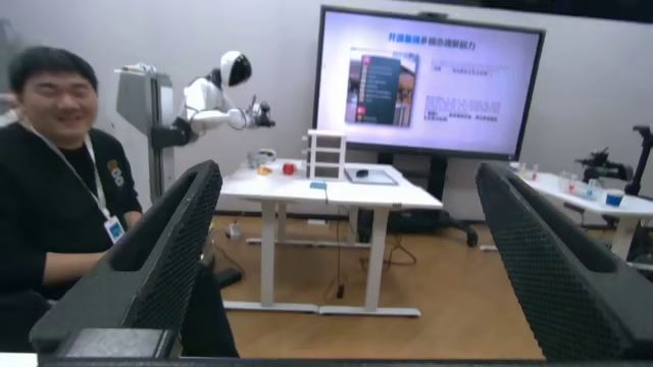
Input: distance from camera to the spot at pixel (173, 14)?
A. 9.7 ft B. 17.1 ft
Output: A
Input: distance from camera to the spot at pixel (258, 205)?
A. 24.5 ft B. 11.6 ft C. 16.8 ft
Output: B
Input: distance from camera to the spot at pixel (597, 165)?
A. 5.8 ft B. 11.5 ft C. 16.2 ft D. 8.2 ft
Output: D
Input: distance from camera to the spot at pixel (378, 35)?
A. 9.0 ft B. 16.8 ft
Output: A
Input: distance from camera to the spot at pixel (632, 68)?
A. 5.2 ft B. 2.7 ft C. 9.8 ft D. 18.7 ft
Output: C
